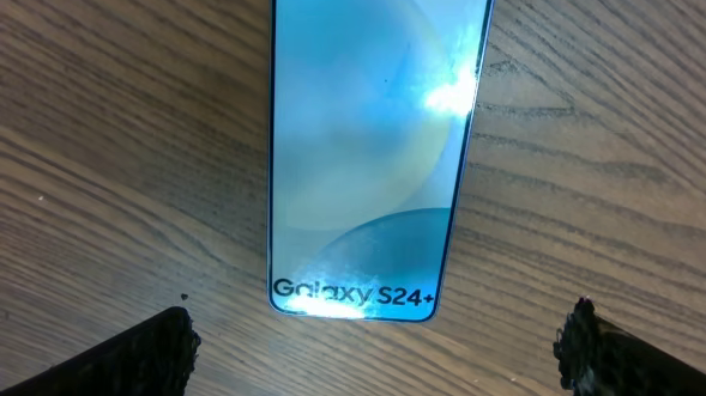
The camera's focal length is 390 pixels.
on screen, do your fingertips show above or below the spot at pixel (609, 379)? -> The fingertips appear above the spot at pixel (609, 379) in the frame.
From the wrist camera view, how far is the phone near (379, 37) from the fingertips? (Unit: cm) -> Around 9.6 centimeters to the phone near (379, 37).
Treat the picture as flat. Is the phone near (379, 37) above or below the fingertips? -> In the picture, the phone near (379, 37) is above the fingertips.
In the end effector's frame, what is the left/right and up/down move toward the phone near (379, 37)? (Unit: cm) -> It's 0.1 centimeters left and 6.1 centimeters up.
